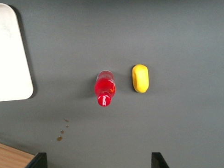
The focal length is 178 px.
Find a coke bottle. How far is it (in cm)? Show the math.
Position in the image: (105, 88)
Edges: (94, 88), (115, 88)
Size in the image = 115 - 94 = 21 px
Real size ~ 4.9 cm
Depth = focal length * real size / size in the image = 178 * 4.9 / 21 = 41.5 cm
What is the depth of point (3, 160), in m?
0.540
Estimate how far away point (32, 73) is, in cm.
52.1
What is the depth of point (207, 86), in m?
0.539
